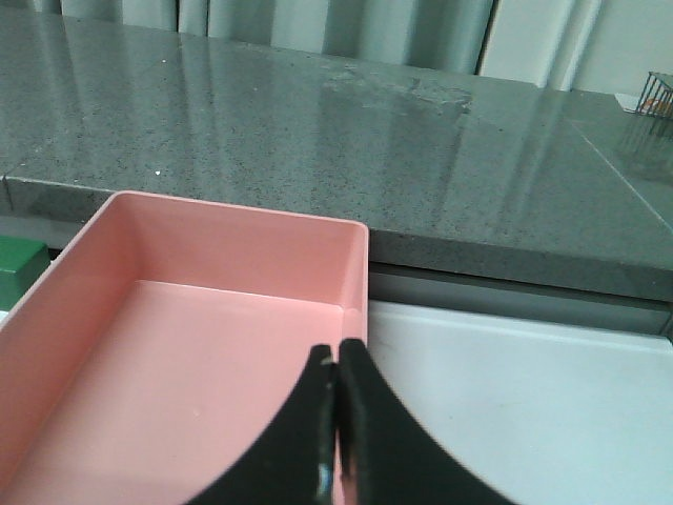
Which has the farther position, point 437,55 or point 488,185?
point 437,55

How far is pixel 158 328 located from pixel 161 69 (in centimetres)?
49.1

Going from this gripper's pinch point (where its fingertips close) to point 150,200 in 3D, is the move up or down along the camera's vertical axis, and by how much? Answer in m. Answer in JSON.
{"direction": "up", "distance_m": 0.069}

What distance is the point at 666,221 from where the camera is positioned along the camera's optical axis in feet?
1.943

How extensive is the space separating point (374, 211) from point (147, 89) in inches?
16.03

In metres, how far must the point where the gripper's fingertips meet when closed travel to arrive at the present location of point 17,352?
0.314

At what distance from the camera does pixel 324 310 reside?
0.526 meters

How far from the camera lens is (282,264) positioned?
0.510 m

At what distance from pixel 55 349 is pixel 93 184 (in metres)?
0.174

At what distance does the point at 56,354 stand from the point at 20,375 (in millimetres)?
42

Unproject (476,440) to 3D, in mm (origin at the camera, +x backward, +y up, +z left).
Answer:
(-425, -163, -117)

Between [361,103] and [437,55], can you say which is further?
[437,55]

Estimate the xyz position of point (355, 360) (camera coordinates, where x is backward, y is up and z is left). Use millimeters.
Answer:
(-102, -24, -5)

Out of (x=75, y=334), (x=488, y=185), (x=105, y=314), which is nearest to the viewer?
(x=75, y=334)

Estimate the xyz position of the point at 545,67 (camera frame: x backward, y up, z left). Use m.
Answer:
(-1.009, 0.333, -0.410)

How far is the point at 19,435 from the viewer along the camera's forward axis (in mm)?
352

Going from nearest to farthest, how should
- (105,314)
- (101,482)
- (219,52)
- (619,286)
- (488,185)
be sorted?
(101,482), (105,314), (619,286), (488,185), (219,52)

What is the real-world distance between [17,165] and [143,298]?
6.99 inches

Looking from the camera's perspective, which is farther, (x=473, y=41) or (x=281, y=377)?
(x=473, y=41)

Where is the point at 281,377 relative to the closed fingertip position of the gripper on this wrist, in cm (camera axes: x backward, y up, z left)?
(-33.0, -8.6, 4.8)

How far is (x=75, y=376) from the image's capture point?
420 mm

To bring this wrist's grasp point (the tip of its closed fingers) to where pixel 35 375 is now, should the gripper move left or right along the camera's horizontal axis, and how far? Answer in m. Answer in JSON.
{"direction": "left", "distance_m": 0.212}

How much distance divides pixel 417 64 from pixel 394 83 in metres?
0.164

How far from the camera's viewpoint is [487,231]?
52.1 cm

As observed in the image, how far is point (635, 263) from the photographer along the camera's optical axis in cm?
50.9

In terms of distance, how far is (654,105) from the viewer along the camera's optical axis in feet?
3.096

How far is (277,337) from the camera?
486 millimetres
